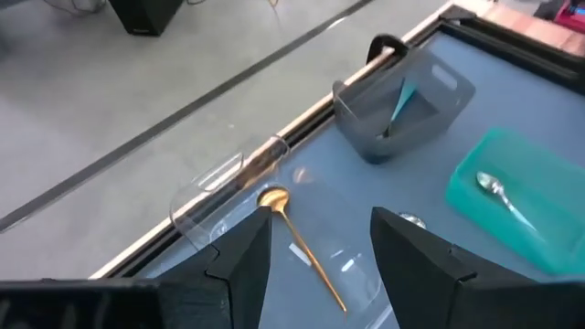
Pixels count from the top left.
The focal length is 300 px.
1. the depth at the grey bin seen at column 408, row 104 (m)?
approx. 0.54 m
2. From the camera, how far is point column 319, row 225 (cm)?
approx. 43 cm
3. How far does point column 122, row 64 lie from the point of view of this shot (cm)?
approx. 200 cm
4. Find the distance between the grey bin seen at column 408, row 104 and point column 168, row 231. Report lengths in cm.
approx. 46 cm
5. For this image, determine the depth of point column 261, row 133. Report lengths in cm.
approx. 160 cm
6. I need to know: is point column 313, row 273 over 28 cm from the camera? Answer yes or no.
yes
